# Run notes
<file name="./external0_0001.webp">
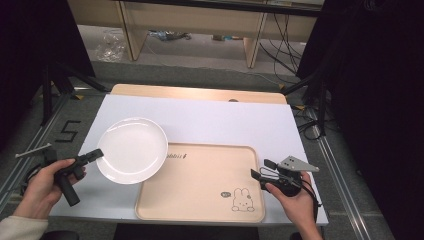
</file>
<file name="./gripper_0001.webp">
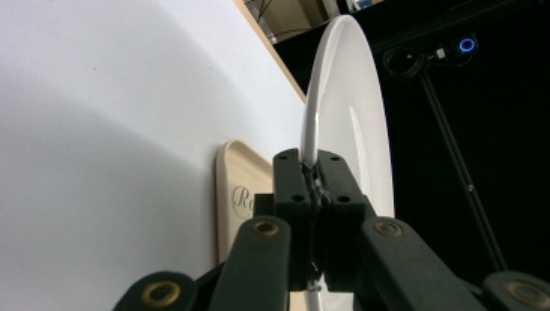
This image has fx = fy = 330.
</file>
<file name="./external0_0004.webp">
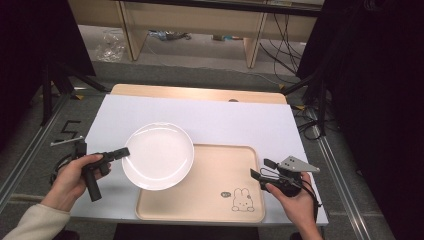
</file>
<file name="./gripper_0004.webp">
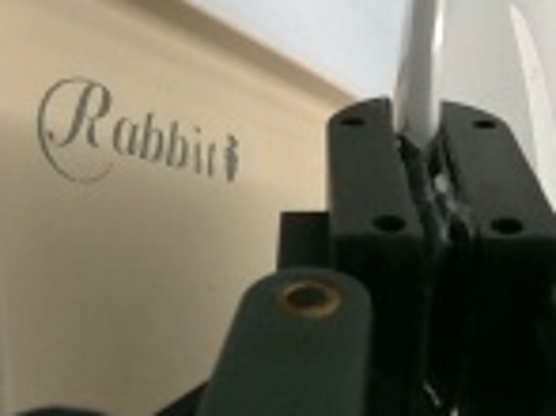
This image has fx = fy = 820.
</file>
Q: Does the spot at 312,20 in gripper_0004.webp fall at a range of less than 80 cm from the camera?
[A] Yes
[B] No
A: A
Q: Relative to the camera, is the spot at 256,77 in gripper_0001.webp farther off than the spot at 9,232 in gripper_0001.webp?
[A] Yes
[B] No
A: A
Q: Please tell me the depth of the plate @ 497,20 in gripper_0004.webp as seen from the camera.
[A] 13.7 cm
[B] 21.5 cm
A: B
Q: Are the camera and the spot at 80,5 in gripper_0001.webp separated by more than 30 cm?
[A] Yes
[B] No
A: B
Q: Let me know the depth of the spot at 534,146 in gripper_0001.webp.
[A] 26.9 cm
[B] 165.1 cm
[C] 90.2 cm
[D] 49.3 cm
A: C
